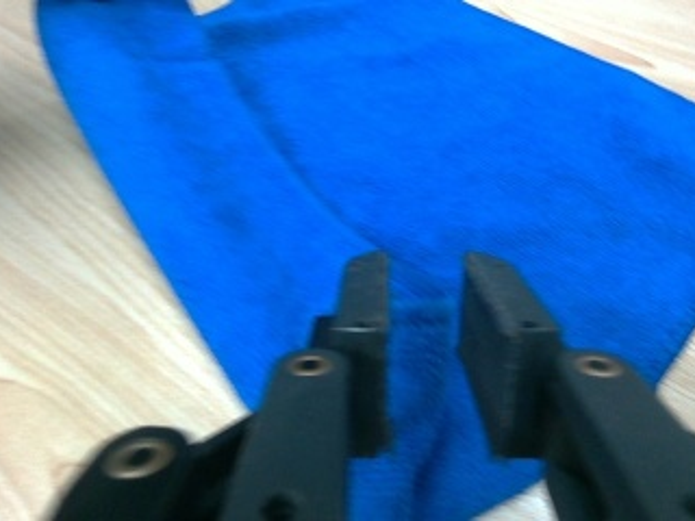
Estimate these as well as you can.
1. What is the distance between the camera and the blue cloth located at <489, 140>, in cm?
about 20.1 centimeters
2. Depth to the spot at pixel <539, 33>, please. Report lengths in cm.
about 23.4 centimeters
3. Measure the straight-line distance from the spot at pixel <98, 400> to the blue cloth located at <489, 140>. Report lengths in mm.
about 182 millimeters
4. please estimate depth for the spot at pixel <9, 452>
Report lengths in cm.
about 16.4 centimeters
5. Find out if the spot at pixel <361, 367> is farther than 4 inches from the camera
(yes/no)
no
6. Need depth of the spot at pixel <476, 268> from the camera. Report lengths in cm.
about 9.7 centimeters
